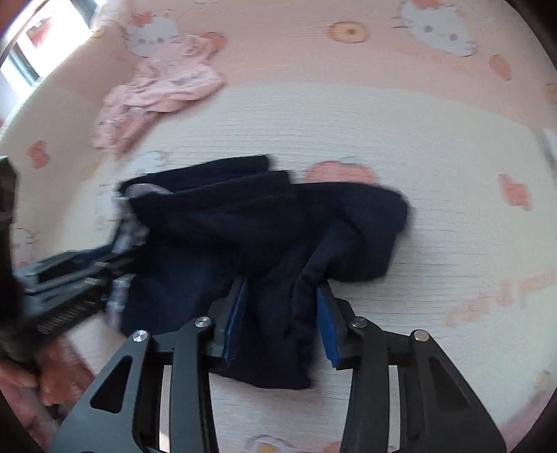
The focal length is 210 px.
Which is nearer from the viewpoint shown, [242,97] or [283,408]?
[283,408]

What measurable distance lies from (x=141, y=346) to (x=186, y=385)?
26 mm

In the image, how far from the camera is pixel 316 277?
0.10m

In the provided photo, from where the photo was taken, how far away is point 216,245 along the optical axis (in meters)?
0.12

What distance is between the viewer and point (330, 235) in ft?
0.34

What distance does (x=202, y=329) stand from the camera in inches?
2.71

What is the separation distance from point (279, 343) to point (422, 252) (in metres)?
0.09

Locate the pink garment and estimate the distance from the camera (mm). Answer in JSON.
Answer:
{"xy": [157, 94], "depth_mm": 224}

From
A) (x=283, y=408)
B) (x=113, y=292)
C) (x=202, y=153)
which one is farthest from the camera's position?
(x=202, y=153)

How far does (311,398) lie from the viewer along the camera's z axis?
85 mm

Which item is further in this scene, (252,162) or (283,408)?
(252,162)

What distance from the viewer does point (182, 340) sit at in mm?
63

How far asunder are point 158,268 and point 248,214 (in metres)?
0.07

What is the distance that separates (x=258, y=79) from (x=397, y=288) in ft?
0.84

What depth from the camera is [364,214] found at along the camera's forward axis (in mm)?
103

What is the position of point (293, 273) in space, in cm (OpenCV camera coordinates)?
(0.9, 2.1, 10.8)

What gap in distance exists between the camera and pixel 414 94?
0.493 feet

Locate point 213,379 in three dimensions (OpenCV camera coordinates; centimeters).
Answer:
(-3.7, 8.6, 10.0)
